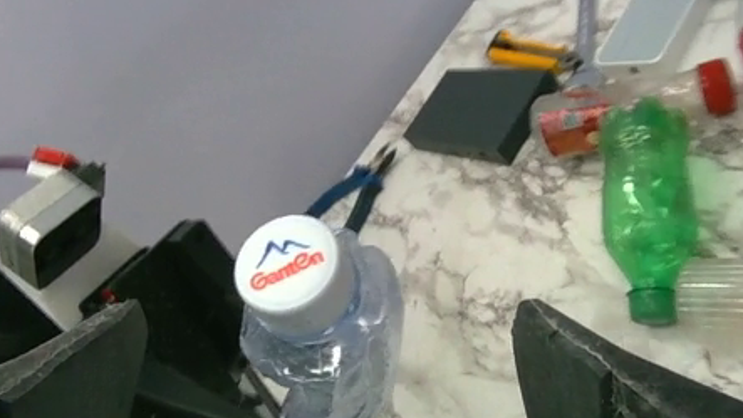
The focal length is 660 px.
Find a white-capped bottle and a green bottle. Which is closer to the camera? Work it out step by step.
White-capped bottle: at (307, 291), depth ≈ 18.2 cm
Green bottle: at (646, 200), depth ≈ 43.8 cm
Comparison: 18.2 < 43.8
Closer to the camera: white-capped bottle
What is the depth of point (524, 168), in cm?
62.3
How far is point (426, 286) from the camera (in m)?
0.628
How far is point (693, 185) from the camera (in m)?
0.483
